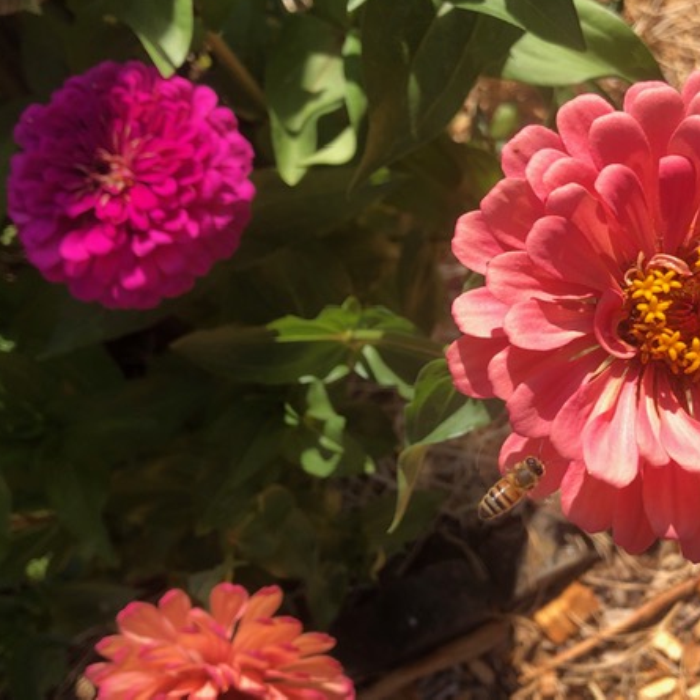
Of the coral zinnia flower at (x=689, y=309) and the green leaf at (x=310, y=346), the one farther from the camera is the green leaf.
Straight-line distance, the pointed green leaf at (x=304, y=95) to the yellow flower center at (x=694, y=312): 4.2 in.
